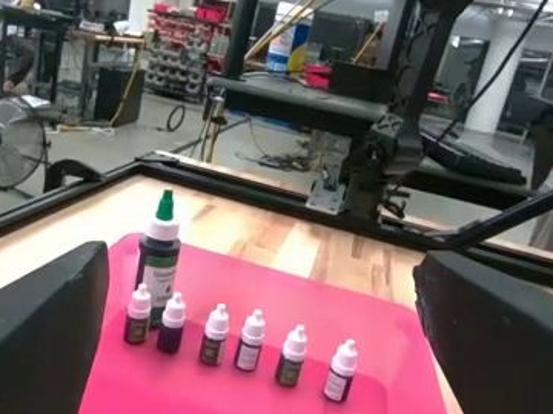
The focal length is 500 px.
Compute the x-y correction (tool frame, no approach) needed to point the gripper at the white cap at (215, 328).
1) left by 17 mm; up by 203 mm 2) left by 17 mm; down by 203 mm
2) left by 17 mm; down by 203 mm
Tell me the sideways distance I'd have to cover to line up with the green-tipped bottle at (158, 243).
1) left by 65 mm 2) right by 65 mm
1) left by 65 mm
Along the approach direction, how far is the white cap at (215, 328) past the fingertips?
1) 251 mm 2) 458 mm
1) 251 mm
